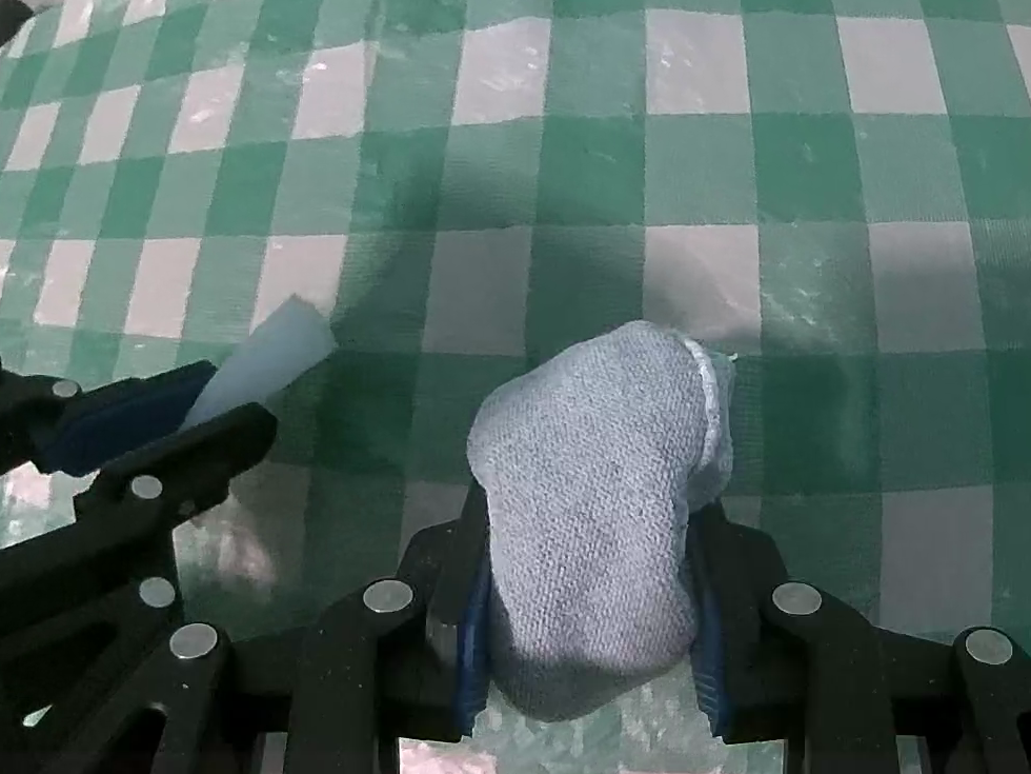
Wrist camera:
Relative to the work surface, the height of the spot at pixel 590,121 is 0.0 centimeters.
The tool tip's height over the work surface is 3.1 centimeters.
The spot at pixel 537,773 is 1.6 centimeters above the work surface.
